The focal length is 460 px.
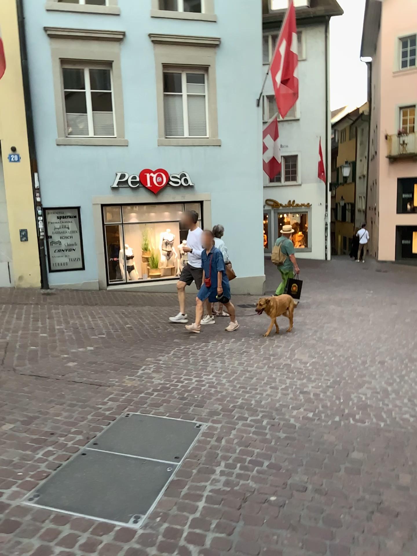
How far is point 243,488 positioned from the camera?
2521mm

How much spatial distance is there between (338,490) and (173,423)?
4.07 feet

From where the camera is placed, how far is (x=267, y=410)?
3705 mm

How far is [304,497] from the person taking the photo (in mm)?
2480

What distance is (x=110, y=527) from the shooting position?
2.13m

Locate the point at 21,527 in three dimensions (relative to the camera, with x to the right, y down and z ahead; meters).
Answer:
(-0.84, 1.16, 2.09)

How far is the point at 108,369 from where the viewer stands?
14.6 ft

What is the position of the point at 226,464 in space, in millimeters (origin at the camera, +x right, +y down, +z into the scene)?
(110, 1159, 2775)

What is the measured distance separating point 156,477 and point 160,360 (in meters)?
2.30

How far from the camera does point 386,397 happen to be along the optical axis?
4.21m

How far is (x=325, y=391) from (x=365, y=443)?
1.07 metres

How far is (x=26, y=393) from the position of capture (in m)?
3.70

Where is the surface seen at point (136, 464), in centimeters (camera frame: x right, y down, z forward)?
(-42, 113, 271)

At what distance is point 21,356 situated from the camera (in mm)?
4664

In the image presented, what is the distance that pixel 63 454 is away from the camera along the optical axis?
2791 mm
